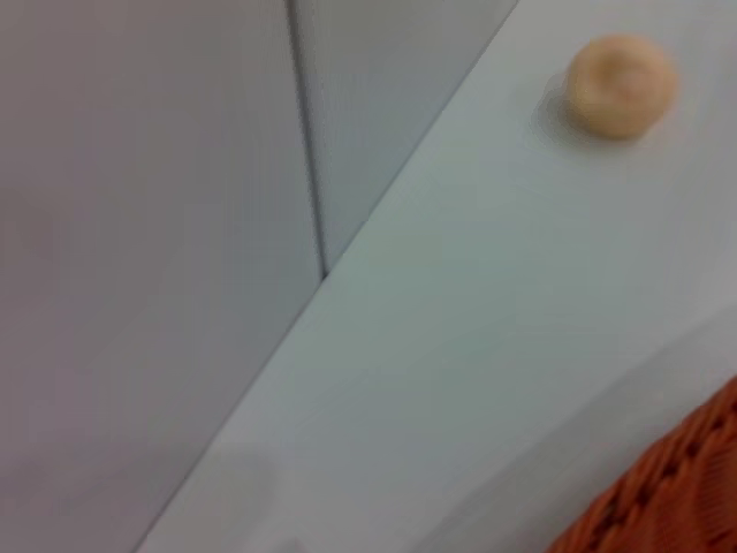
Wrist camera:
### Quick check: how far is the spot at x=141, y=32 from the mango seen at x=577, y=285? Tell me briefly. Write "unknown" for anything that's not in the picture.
unknown

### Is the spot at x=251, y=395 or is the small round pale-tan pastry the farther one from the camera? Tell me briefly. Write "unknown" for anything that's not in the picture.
The small round pale-tan pastry, by depth.

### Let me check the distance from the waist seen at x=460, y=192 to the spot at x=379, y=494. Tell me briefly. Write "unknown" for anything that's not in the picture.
unknown

